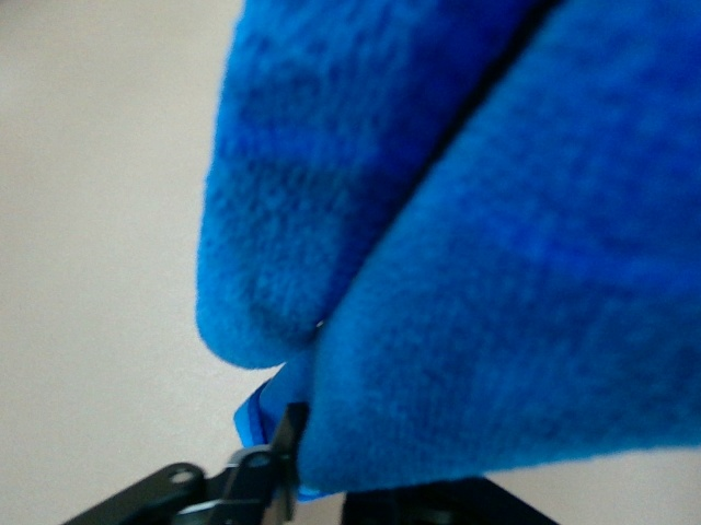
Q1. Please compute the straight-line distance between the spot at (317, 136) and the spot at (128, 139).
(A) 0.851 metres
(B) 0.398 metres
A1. B

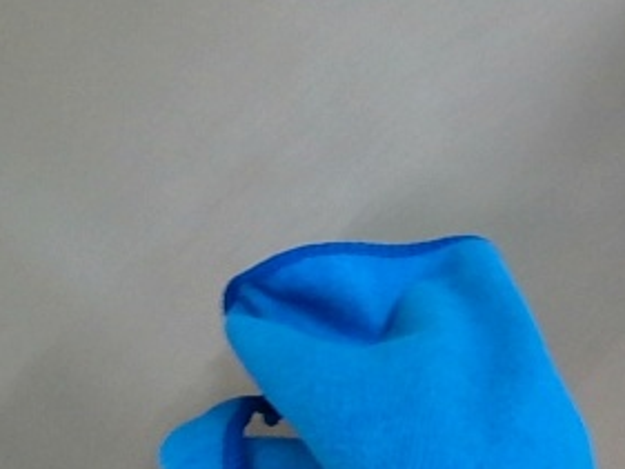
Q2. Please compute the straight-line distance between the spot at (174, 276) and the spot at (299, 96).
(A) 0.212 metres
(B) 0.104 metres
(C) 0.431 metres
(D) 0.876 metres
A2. B

